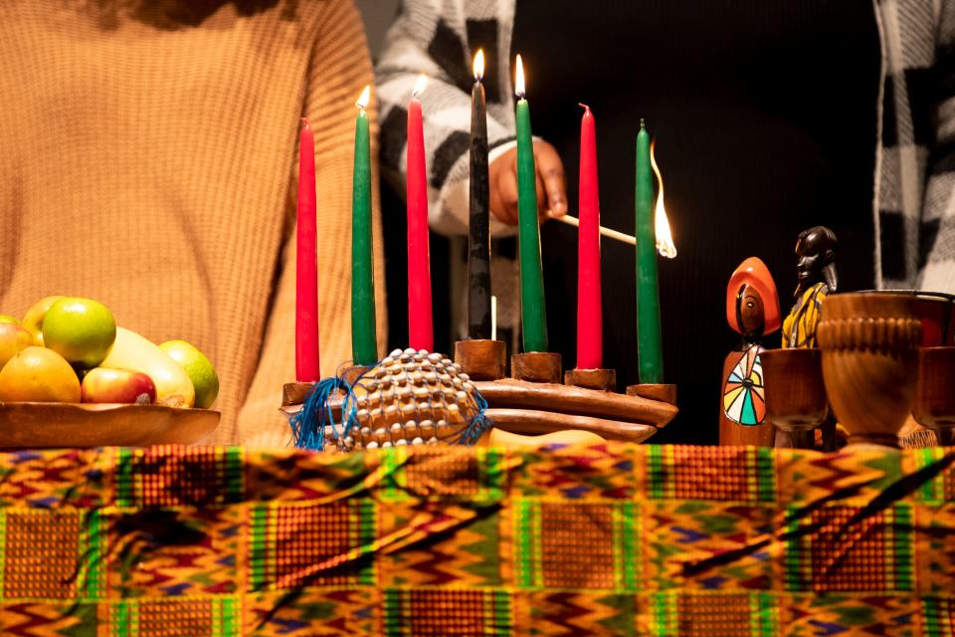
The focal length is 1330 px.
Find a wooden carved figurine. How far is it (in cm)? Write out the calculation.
Location: (810, 314)
Endpoints: (804, 447), (814, 226)
Size in pixels = √((814 − 804)² + (447 − 226)²) = 221 px
True size ≈ 20.8 cm
Depth = focal length × true size ÷ size in pixels = 1330 × 20.8 ÷ 221 = 125.2 cm
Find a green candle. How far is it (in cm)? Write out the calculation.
Location: (528, 233)
Endpoints: (518, 56), (534, 350)
Size in pixels = √((534 − 518)² + (350 − 56)²) = 294 px
True size ≈ 27.8 cm
Depth = focal length × true size ÷ size in pixels = 1330 × 27.8 ÷ 294 = 125.8 cm
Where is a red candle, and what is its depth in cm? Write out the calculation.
Location: (419, 231)
Endpoints: (419, 78), (421, 348)
Size in pixels = √((421 − 419)² + (348 − 78)²) = 270 px
True size ≈ 25.7 cm
Depth = focal length × true size ÷ size in pixels = 1330 × 25.7 ÷ 270 = 126.6 cm
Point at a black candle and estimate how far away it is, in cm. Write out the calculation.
Location: (479, 216)
Endpoints: (479, 51), (479, 337)
Size in pixels = 337 − 51 = 286 px
True size ≈ 27.0 cm
Depth = focal length × true size ÷ size in pixels = 1330 × 27.0 ÷ 286 = 125.6 cm
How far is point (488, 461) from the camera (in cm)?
97.4
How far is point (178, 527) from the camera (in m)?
0.968
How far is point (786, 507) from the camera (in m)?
0.970
